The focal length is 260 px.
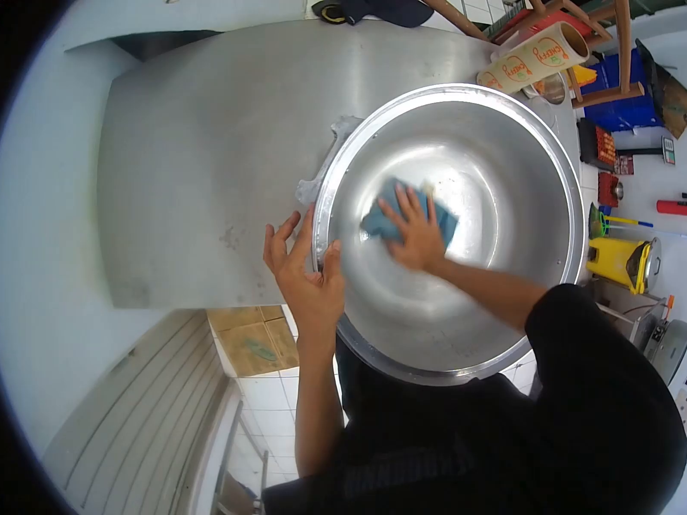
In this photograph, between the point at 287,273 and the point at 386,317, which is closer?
the point at 287,273

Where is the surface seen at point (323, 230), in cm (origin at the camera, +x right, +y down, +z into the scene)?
(-2.6, -3.4, 33.5)

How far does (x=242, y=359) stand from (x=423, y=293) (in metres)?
1.330

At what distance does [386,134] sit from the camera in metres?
0.422

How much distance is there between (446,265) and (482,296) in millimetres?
93

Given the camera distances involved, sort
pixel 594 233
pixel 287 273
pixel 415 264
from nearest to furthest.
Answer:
pixel 287 273 < pixel 415 264 < pixel 594 233

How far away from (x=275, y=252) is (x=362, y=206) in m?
0.236

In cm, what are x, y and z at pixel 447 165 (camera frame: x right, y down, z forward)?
(21.5, -19.8, 50.5)

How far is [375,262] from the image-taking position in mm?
543

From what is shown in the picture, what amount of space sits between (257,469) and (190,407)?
1533 millimetres

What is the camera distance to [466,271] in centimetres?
45.4

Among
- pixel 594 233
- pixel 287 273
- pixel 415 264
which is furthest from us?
pixel 594 233

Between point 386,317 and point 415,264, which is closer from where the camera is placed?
point 415,264

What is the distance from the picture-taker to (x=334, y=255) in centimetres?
33.2

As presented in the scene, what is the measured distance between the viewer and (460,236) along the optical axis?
550mm

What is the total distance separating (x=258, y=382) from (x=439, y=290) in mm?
1449

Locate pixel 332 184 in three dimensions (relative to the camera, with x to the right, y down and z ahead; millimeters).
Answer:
(-16, -92, 323)

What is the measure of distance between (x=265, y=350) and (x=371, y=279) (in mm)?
1188

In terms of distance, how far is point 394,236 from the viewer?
496 mm

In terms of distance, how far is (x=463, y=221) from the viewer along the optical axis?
0.544 metres

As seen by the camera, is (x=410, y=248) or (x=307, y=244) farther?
(x=410, y=248)

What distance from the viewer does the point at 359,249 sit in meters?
0.523

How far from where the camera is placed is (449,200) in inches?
21.06
